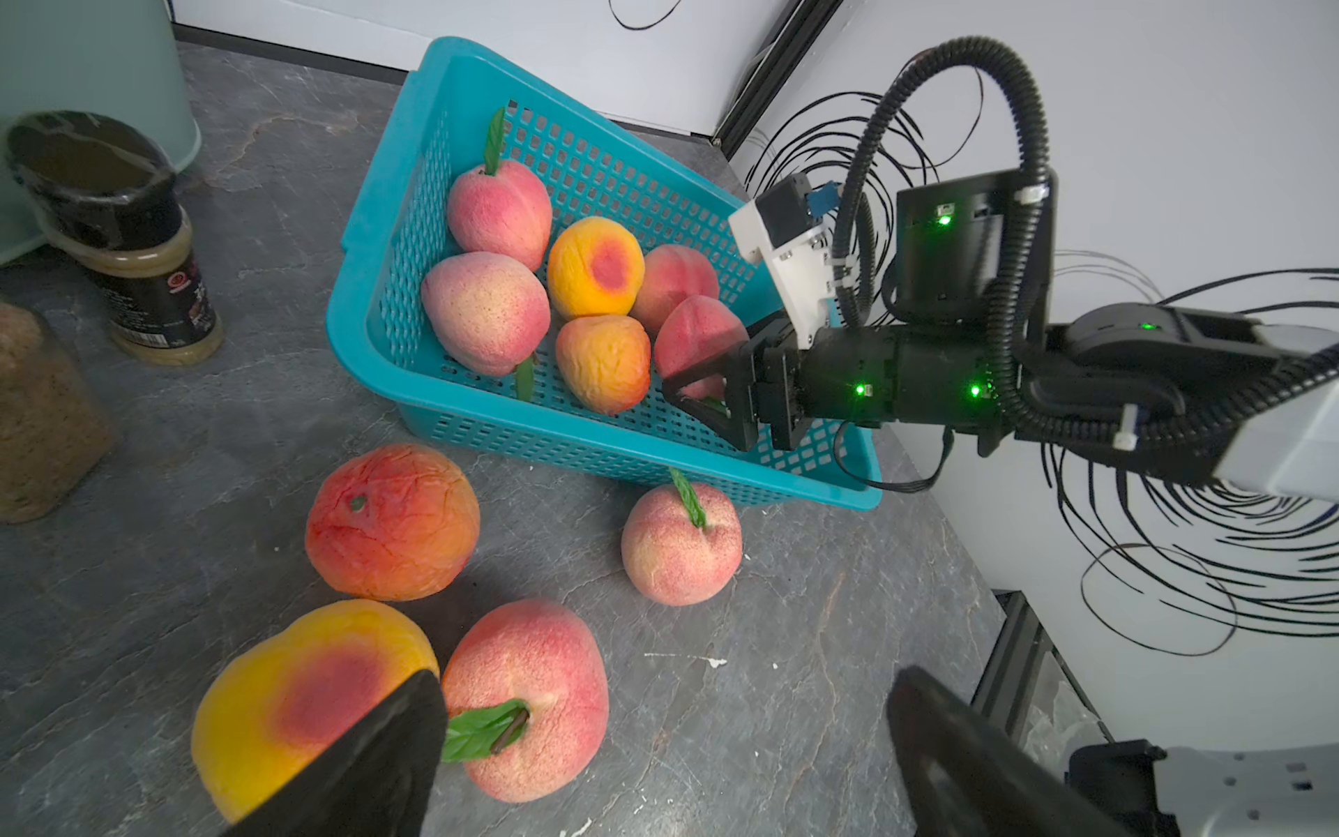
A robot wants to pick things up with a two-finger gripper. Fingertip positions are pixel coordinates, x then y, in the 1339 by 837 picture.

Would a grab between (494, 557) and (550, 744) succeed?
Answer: No

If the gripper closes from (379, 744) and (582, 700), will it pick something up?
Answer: No

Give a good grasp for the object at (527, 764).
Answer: [[524, 590], [529, 817]]

